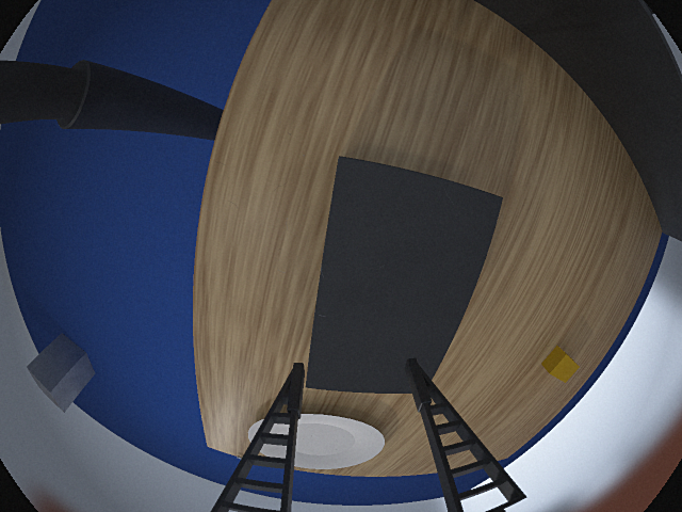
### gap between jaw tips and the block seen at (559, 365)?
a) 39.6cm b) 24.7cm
a)

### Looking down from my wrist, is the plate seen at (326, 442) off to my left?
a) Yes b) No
a)

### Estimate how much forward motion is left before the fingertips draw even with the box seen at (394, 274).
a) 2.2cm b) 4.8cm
b)

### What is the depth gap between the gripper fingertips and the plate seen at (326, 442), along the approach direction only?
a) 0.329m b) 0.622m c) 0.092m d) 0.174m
c)

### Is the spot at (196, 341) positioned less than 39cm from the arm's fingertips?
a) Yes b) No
a)

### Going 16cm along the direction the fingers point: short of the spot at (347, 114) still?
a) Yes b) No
b)

